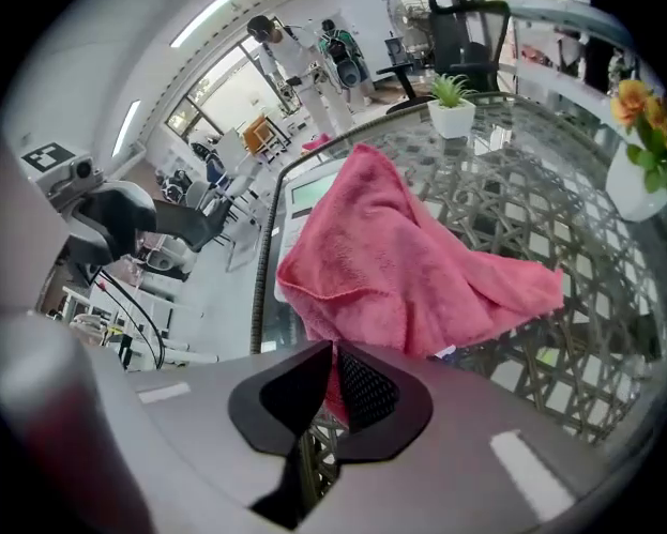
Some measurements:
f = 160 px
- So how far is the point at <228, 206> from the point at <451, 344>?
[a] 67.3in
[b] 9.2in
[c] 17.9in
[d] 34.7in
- [a]
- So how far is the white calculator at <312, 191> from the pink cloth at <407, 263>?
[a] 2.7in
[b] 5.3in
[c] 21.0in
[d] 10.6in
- [b]
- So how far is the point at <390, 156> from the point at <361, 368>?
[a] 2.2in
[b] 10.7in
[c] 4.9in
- [b]
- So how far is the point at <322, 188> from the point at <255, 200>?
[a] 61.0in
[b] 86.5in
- [b]
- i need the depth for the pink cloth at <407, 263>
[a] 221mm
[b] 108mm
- [b]
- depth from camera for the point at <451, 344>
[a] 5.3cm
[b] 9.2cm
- [b]
